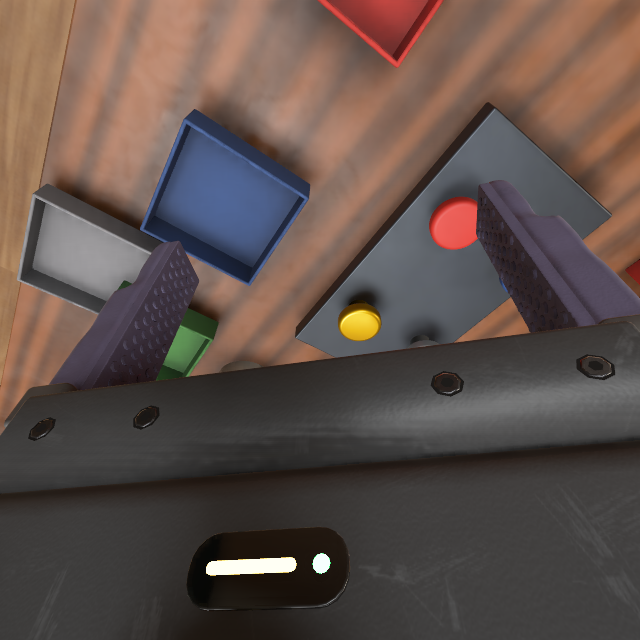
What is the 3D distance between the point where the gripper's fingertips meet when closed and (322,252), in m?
0.222

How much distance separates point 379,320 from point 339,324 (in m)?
0.036

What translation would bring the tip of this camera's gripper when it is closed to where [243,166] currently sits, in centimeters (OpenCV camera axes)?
(-6.2, -8.8, 15.6)

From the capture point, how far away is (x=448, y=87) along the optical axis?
10.98 inches

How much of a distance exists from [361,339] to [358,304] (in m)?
0.036

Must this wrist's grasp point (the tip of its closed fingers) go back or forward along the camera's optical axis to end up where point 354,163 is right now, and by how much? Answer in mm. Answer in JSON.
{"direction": "forward", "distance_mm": 166}

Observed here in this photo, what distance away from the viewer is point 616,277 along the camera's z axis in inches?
3.41

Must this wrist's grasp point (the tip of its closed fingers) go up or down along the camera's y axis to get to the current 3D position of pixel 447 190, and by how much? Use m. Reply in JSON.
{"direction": "up", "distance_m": 0.067}

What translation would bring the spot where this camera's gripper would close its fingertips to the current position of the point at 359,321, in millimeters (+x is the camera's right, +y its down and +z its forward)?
(33, 33, 201)

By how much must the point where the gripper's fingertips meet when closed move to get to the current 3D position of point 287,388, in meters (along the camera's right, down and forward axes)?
(-0.007, 0.043, -0.084)

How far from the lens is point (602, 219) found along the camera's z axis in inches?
12.29

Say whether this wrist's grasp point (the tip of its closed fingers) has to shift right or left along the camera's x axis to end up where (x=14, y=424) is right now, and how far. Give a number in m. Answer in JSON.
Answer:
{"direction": "left", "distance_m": 0.059}

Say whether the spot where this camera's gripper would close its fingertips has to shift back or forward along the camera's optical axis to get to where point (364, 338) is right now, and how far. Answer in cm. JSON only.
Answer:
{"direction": "forward", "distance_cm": 21.5}

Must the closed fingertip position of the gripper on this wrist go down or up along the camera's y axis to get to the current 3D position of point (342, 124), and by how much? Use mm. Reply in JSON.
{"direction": "up", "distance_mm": 117}

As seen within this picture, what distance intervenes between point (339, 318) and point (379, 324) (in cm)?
3.7

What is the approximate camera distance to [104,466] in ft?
0.201

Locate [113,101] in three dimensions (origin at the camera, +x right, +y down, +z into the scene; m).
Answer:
(-0.153, -0.162, 0.289)

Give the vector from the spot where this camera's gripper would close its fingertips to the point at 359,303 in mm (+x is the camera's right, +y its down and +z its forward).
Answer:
(33, 17, 200)

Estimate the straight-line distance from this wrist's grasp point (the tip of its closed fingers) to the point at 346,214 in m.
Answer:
0.205

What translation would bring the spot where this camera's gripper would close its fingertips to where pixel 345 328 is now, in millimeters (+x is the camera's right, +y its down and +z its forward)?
(21, 40, 207)
